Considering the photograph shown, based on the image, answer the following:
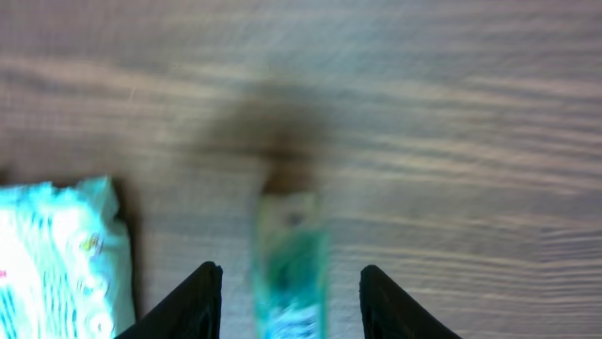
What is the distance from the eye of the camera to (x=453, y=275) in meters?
0.160

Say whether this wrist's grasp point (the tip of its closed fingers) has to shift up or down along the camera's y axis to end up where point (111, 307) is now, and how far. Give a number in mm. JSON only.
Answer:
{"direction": "down", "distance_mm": 26}

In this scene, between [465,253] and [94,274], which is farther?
[465,253]

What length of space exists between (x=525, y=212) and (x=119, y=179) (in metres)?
0.205

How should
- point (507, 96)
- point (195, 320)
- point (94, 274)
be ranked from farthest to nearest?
point (507, 96) > point (94, 274) > point (195, 320)

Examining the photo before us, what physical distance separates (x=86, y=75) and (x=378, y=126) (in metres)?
0.140

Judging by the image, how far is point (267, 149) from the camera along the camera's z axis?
0.148 meters

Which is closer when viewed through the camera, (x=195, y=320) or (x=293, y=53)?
(x=195, y=320)

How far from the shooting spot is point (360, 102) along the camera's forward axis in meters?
0.145

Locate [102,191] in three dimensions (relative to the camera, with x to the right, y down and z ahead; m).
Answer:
(-0.084, 0.010, 0.130)

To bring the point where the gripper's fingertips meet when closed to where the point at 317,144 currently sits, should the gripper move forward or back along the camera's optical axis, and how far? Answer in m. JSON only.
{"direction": "forward", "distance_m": 0.053}

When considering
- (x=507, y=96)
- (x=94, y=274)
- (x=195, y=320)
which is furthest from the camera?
(x=507, y=96)

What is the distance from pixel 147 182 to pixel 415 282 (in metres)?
0.147

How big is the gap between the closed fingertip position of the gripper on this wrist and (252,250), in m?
0.066

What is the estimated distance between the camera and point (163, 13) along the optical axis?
0.138 metres

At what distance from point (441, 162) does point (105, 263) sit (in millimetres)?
160

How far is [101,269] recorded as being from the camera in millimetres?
126

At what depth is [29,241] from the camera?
12.0cm

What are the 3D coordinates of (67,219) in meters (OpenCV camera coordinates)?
(-0.090, 0.020, 0.117)

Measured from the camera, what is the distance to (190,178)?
5.89 inches

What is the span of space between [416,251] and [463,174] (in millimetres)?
46

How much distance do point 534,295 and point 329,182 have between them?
0.420 feet

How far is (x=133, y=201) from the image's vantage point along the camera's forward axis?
15.1cm

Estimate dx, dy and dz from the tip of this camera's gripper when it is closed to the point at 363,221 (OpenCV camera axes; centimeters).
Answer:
(3.3, -0.8, 6.0)

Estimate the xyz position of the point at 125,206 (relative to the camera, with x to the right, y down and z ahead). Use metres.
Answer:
(-0.086, 0.019, 0.151)

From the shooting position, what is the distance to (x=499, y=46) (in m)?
0.142

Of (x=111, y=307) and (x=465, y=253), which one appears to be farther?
(x=465, y=253)
